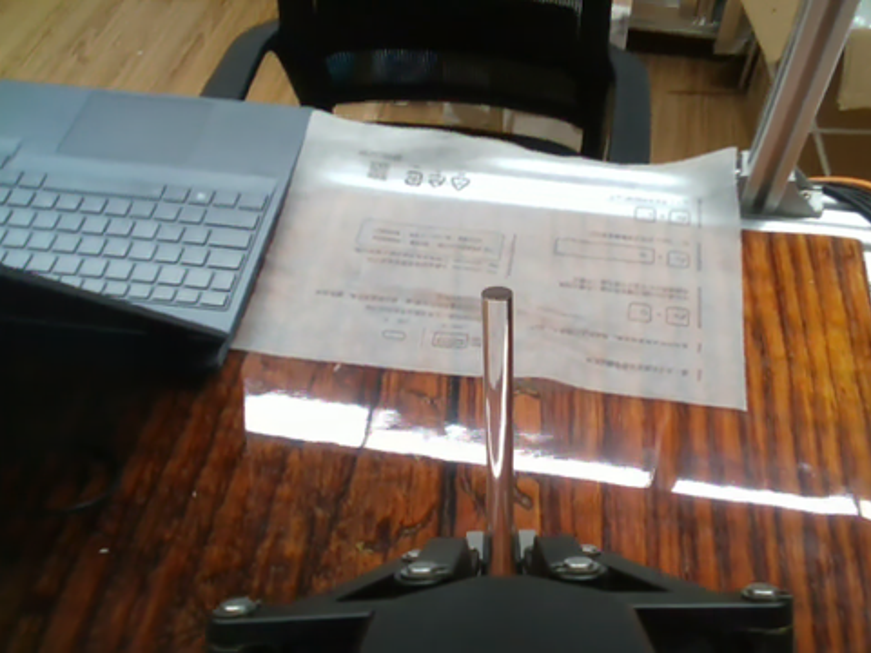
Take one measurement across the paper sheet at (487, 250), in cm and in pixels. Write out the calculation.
True span ≈ 34.0 cm
Endpoints: (279, 226), (740, 280)
Span in the image = √((740 - 279)² + (280 - 226)²) = 464 px
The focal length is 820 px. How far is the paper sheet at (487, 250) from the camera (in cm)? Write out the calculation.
Depth = focal length × true span / span in the image = 820 × 34.0 / 464 = 60.1 cm
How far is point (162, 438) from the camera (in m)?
0.51
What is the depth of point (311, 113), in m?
0.67
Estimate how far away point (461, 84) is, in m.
1.28
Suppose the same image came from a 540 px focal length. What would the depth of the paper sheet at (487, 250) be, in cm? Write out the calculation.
Depth = focal length × true span / span in the image = 540 × 34.0 / 464 = 39.6 cm
